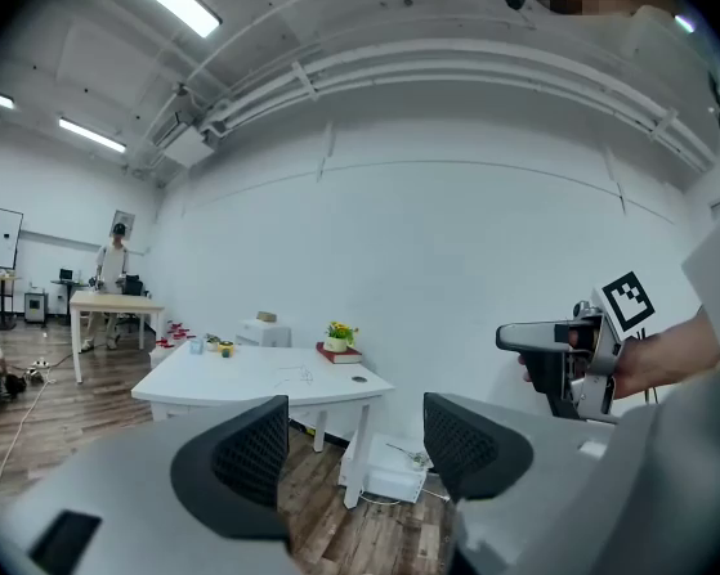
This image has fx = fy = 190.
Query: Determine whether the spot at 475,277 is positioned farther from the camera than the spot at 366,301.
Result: no
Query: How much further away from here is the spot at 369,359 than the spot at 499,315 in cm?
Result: Around 23.5 centimetres deeper.
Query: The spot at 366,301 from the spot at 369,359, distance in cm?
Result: Roughly 38.7 centimetres in a straight line.
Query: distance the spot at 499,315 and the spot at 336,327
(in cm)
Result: Straight line: 95.4 centimetres.
